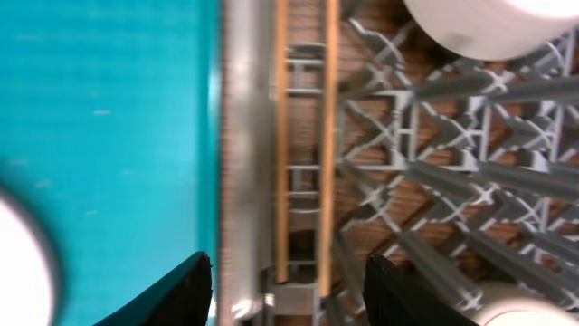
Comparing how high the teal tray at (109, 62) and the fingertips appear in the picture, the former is higher.
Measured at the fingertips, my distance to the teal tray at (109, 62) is 19.6 centimeters.
